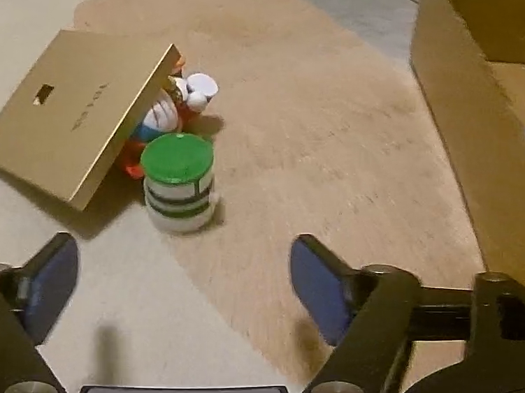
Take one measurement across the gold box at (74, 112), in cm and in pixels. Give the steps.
Actual span ≈ 8.8 cm
Edge pixels: (26, 184), (127, 34)
Span in the image = √((127 − 26)² + (184 − 34)²) = 181 px
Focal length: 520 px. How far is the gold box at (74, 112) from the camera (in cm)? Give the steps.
Distance from the camera = focal length × actual span ÷ span in the image = 520 × 8.8 ÷ 181 = 25.3 cm
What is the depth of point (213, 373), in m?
0.171
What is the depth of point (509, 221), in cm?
17.4
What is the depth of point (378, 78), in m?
0.309
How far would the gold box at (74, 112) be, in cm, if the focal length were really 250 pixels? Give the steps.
Distance from the camera = focal length × actual span ÷ span in the image = 250 × 8.8 ÷ 181 = 12.2 cm
